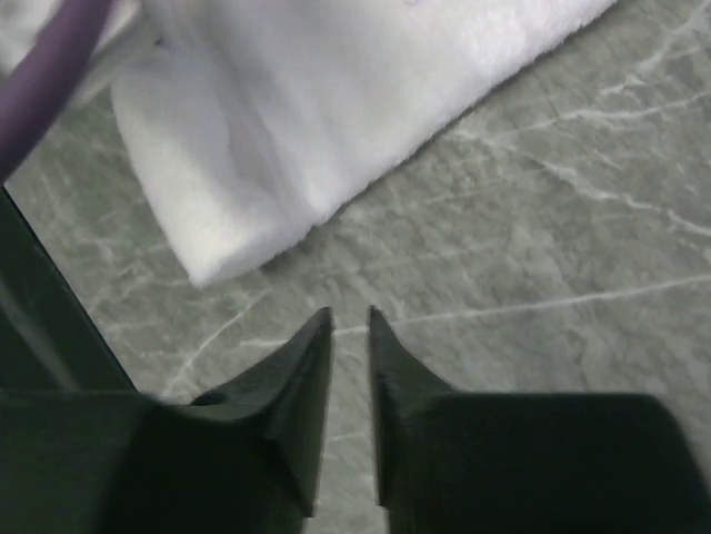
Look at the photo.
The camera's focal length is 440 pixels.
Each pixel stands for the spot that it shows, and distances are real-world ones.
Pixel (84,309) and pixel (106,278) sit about 35 mm from each other.
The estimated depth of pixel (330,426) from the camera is 312 mm.
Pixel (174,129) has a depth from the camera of 246 mm.
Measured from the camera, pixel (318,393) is 107 mm away.
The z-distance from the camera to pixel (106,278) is 337 mm.
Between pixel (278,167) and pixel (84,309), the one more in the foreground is pixel (278,167).
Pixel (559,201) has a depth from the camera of 254 mm.
